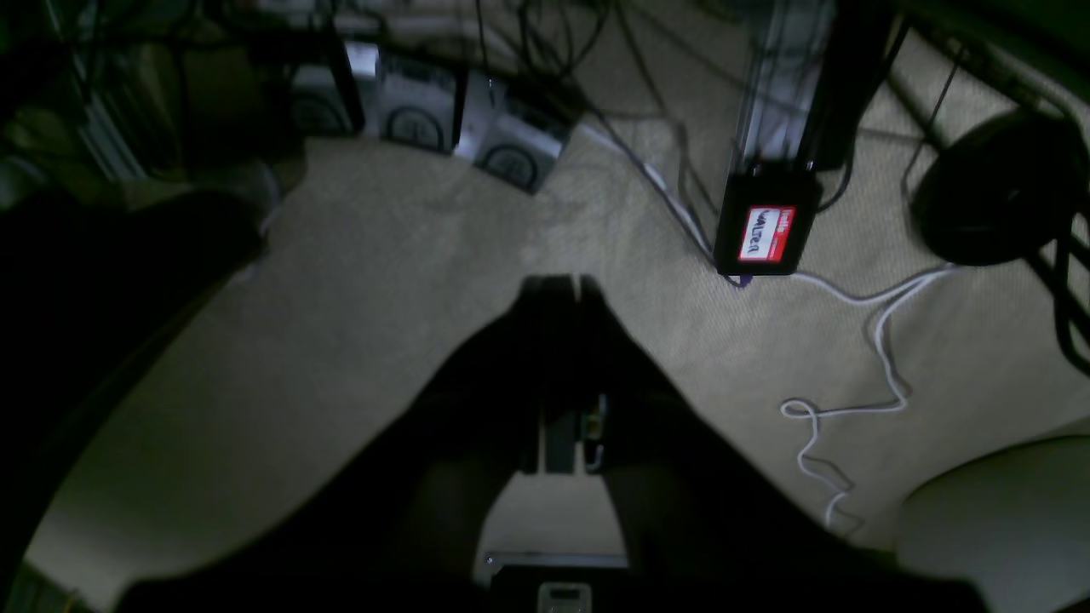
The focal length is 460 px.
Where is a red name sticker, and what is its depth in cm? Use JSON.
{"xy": [770, 218], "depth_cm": 55.5}
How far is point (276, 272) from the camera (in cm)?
80.2
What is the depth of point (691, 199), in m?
0.636
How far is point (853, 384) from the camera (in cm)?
87.3
